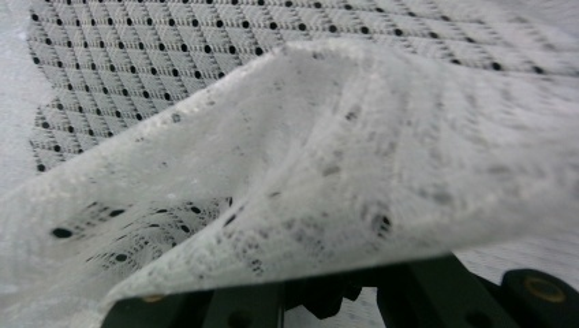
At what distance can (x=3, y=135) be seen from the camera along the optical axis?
6.13 inches

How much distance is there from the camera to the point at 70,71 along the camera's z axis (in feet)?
0.597

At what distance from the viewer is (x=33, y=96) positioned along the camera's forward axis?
172mm

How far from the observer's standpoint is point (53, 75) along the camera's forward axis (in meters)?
0.180

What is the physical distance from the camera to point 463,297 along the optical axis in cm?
5.4

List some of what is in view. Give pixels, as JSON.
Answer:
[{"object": "cloth", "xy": [328, 149]}]
